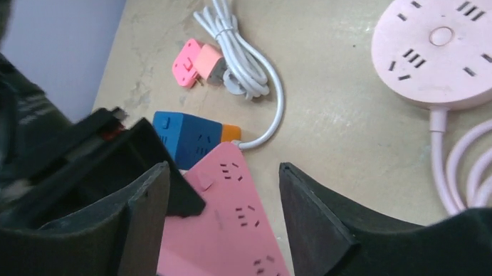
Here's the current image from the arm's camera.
Question: Because of the round pink socket hub at pixel (448, 40), which side of the frame is the safe lane, left or right?
Answer: Left.

Question: Going sideways from the left border of the picture to the round pink socket hub at pixel (448, 40), would the path cross the pink triangular power strip at pixel (219, 243)'s horizontal position?
Answer: Yes.

Question: With y measured upward from the image's bottom edge, is the y of the round pink socket hub at pixel (448, 40) less than the y of the pink triangular power strip at pixel (219, 243)?
Answer: No.

